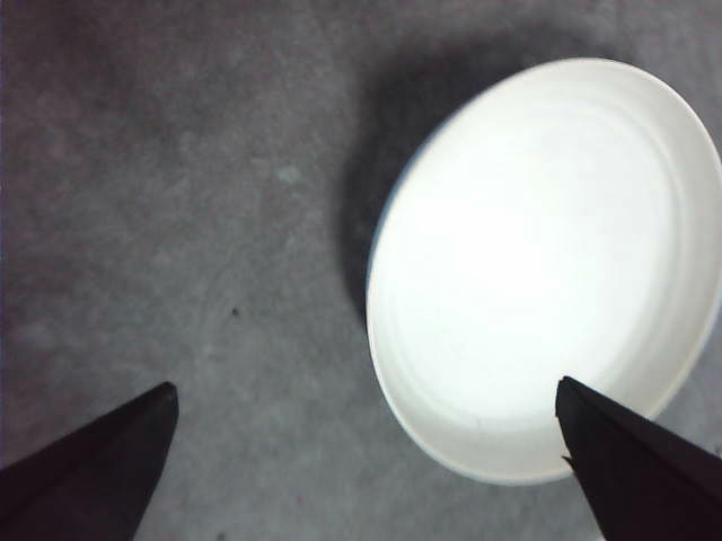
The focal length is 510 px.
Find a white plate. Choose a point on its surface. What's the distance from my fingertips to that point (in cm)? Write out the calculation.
Where the fingertips would meet: pixel (373, 394), depth ~ 12.3 cm
White plate: pixel (542, 272), depth ~ 26.8 cm
Forward = object depth - fingertip depth = 26.8 - 12.3 = 14.5 cm
Right of the fingertips ~ 8.9 cm
Down from the fingertips ~ -2.9 cm
Distance = sqrt(forward**2 + right**2 + down**2) = sqrt(14.5**2 + 8.9**2 + (-2.9)**2) = 17.3 cm
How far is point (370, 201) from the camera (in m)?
0.244
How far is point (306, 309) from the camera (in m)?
0.249
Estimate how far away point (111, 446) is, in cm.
9.5
